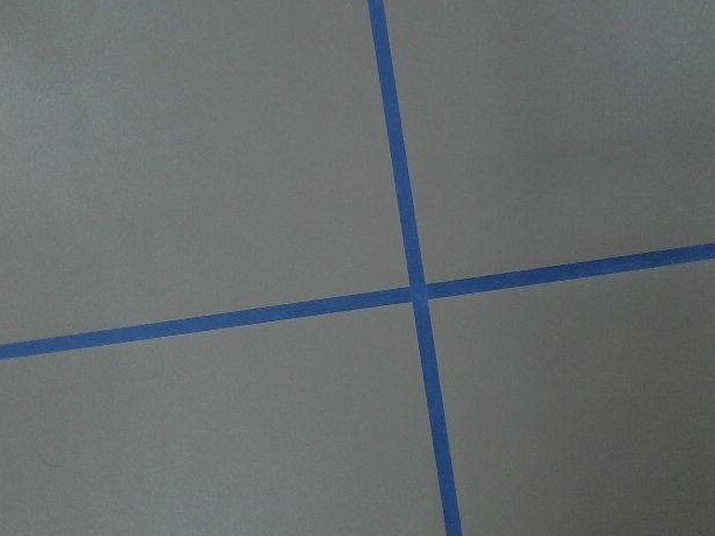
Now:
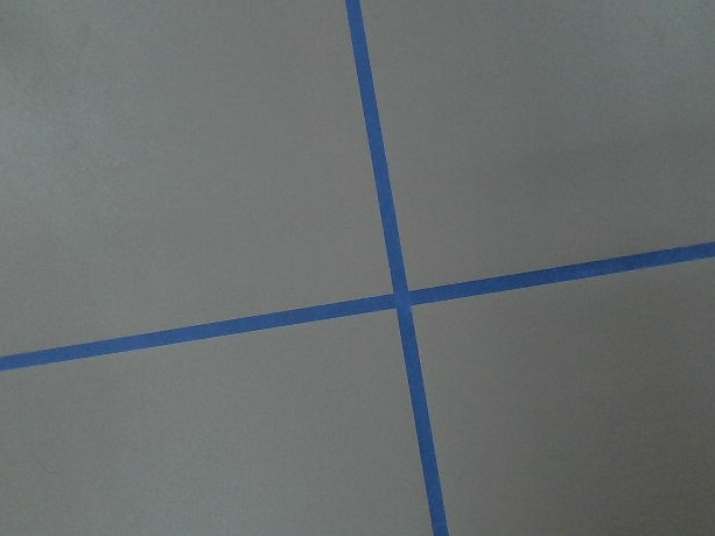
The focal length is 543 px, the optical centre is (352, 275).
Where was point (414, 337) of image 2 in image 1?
[431, 332]
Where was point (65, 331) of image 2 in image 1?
[67, 320]
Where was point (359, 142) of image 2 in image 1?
[377, 128]
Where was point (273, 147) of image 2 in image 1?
[286, 131]
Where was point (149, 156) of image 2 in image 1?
[156, 139]
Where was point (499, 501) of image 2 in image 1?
[515, 502]
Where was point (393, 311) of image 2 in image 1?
[409, 305]
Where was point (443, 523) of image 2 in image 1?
[457, 524]
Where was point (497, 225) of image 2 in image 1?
[519, 217]
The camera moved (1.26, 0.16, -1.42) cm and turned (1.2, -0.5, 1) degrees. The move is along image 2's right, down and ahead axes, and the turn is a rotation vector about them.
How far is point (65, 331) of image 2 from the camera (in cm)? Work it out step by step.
In image 1: (67, 320)
Lens distortion: small
Corrected for the turn = (67, 320) rotated by (-1.2, 0.5, -1) degrees = (73, 336)
Disparity in x = 73 − 65 = 8 px, too small to triangulate
Depth ≈ 37.8 cm
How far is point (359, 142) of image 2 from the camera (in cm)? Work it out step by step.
In image 1: (377, 128)
Lens distortion: small
Corrected for the turn = (377, 128) rotated by (-1.2, 0.5, -1) degrees = (379, 140)
Disparity in x = 379 − 359 = 20 px
Pixels from centre = 379 − 352 = 27 px
Depth = (focal length × move right − pixels from centre × move ahead) ÷ disparity = (543 × 1.26 − 27 × (-1.42)) ÷ 20 = (684.18 − (-38.34)) ÷ 20 = 722.52 ÷ 20 = 36.1 cm
